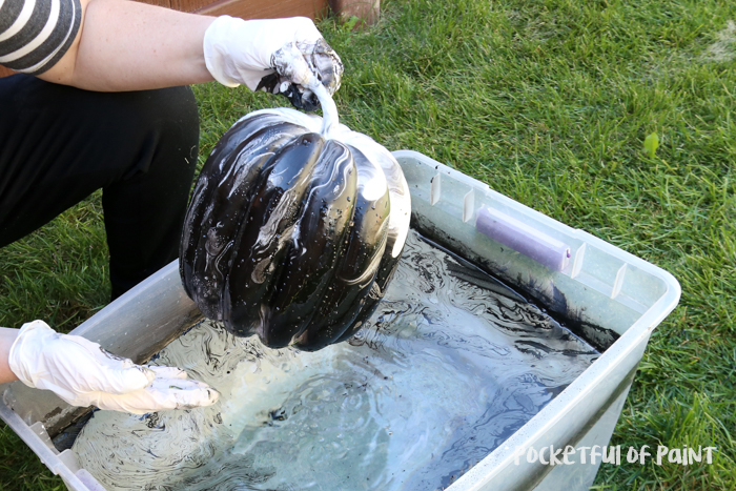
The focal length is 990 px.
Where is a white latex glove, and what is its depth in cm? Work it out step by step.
Location: (99, 373)
Endpoints: (11, 350), (212, 403)
Size in the image = √((212 − 11)² + (403 − 350)²) = 208 px
Physical size ≈ 20.7 cm
Distance from the camera = focal length × physical size ÷ size in the image = 990 × 20.7 ÷ 208 = 98.5 cm
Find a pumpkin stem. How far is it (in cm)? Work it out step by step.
Location: (326, 109)
Endpoints: (320, 83), (328, 137)
Size in the image = √((328 − 320)² + (137 − 83)²) = 55 px
Physical size ≈ 5.2 cm
Distance from the camera = focal length × physical size ÷ size in the image = 990 × 5.2 ÷ 55 = 93.6 cm
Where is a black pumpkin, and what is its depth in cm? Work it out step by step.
Location: (293, 229)
Endpoints: (245, 334), (342, 126)
Size in the image = √((342 − 245)² + (334 − 126)²) = 230 px
Physical size ≈ 21.9 cm
Distance from the camera = focal length × physical size ÷ size in the image = 990 × 21.9 ÷ 230 = 94.3 cm
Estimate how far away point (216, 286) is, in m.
0.98
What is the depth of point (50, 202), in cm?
112.5
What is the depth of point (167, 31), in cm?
105.2
